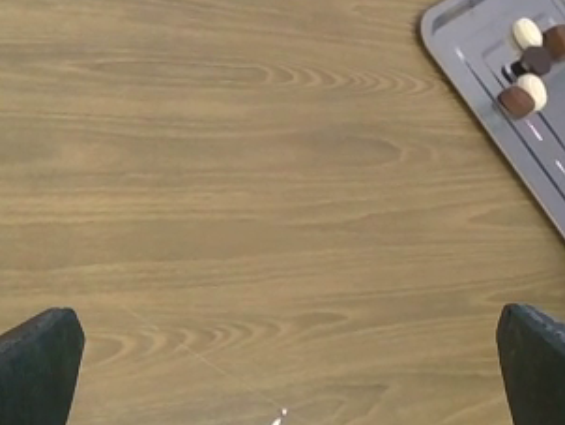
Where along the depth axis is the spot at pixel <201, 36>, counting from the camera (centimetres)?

61 centimetres

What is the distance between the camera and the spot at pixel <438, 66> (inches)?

28 inches

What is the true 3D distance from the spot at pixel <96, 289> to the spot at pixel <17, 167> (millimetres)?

100 millimetres

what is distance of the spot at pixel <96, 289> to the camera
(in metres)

0.50 metres

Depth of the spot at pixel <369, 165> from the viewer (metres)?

0.64 metres

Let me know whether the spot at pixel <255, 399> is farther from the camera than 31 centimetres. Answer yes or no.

yes

